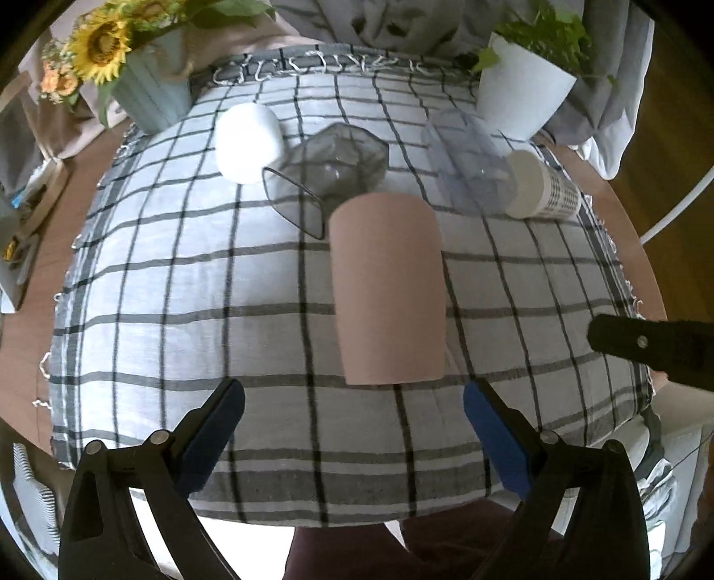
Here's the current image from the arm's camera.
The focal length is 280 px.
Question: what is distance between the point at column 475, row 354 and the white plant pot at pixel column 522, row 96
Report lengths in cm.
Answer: My estimate is 35.7 centimeters.

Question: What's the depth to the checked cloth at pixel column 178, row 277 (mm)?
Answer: Somewhere near 199 millimeters.

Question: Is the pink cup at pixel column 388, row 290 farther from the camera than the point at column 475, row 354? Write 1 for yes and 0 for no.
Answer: 0

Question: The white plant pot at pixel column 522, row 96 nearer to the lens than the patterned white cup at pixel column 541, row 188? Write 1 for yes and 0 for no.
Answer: 0

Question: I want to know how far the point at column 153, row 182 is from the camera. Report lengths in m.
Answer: It's roughly 0.238 meters from the lens.

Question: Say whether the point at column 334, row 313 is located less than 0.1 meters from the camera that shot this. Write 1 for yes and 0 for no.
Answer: 0

